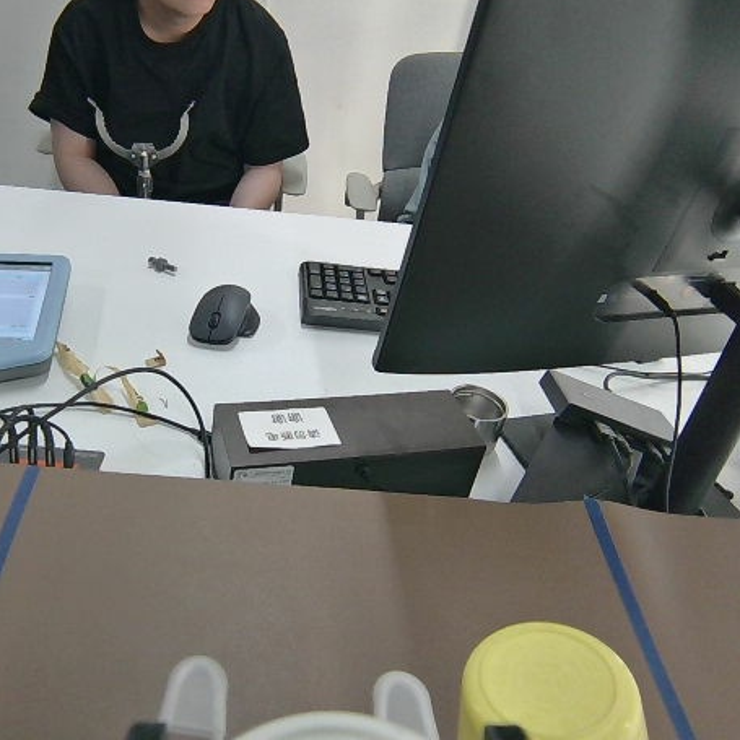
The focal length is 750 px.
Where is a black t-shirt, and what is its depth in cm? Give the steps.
Pixel: (231, 69)
Edge pixels: (43, 78), (299, 98)
Span in pixels = sqrt((299 - 43)**2 + (98 - 78)**2) = 257 px
Actual span ~ 50.0 cm
Depth = focal length * actual span / span in pixels = 750 * 50.0 / 257 = 145.9 cm
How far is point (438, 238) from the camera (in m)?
0.526
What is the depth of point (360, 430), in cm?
64.9
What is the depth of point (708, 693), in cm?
43.2
